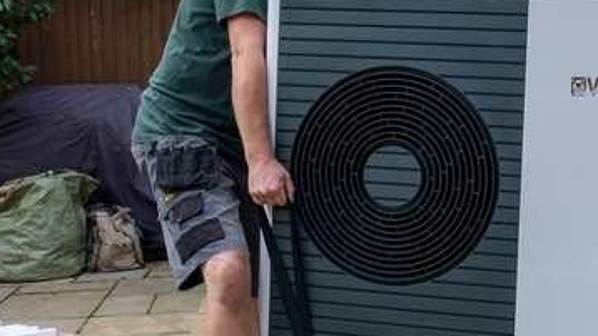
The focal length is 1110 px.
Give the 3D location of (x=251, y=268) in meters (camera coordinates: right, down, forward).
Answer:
(-0.12, 0.26, 2.95)

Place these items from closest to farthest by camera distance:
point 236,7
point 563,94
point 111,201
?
point 563,94 → point 236,7 → point 111,201

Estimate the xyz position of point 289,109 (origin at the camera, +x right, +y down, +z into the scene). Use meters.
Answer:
(-0.02, -0.13, 2.55)

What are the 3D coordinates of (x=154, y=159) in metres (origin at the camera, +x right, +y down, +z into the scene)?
(-0.37, -0.02, 2.96)

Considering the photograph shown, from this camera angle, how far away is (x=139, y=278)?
7.81 m

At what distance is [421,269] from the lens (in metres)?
2.47

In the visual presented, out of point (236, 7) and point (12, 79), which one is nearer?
point (236, 7)

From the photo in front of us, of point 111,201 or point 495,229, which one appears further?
point 111,201

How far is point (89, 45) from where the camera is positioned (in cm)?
996

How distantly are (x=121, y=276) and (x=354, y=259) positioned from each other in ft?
18.4

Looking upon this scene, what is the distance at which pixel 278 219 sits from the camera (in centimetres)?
257

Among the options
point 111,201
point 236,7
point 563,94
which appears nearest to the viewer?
point 563,94

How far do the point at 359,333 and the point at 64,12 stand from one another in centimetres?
787

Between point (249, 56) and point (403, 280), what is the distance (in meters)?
0.66

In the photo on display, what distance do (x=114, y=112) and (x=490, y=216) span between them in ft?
21.9

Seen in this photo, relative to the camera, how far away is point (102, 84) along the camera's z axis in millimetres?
9653

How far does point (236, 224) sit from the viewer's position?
2.93m

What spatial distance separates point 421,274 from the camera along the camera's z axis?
97.4 inches

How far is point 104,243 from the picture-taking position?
8232 millimetres

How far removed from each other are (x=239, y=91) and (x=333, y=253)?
1.44 feet

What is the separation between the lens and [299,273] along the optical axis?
2.55 m

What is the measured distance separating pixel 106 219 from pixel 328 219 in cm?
600

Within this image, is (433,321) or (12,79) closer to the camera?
(433,321)
